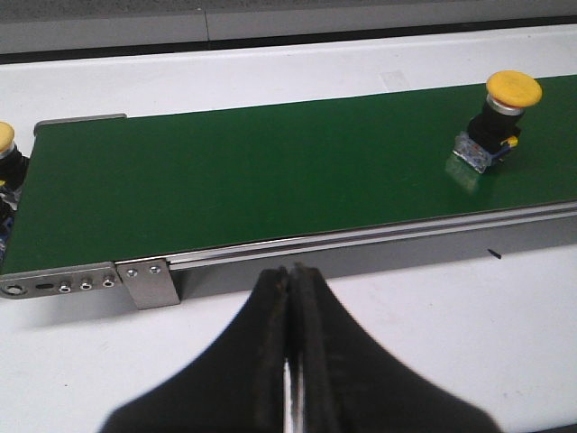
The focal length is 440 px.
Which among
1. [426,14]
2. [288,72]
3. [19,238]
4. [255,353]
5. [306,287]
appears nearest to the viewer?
[255,353]

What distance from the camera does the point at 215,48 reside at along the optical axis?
0.588m

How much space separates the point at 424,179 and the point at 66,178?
28.7 cm

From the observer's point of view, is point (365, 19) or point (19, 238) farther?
point (365, 19)

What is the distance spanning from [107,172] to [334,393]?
33.4 centimetres

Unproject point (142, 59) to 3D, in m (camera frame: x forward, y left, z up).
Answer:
(0.567, 0.187, 0.175)

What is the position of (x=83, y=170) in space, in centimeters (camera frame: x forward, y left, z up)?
(35.9, 16.6, 2.1)

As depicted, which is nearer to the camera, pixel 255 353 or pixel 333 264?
pixel 255 353

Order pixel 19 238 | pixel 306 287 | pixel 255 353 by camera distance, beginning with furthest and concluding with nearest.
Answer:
pixel 19 238 > pixel 306 287 > pixel 255 353

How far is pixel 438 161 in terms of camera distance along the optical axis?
1.222ft

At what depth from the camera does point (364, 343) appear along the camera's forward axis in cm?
8.1

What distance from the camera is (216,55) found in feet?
1.892

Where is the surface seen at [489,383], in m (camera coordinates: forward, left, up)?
(0.331, -0.149, -0.139)

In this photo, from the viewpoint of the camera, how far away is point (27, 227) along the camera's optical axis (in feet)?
1.060

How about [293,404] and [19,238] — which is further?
[19,238]

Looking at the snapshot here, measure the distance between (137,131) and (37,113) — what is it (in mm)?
189

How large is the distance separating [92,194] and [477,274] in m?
0.326

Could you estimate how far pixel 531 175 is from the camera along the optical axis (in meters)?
0.363

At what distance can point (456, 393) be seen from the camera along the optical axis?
32.6 cm

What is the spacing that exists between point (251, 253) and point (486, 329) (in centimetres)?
19.9

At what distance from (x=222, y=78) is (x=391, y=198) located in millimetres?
297

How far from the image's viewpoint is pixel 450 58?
1.916 feet

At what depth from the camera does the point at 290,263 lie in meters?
0.391
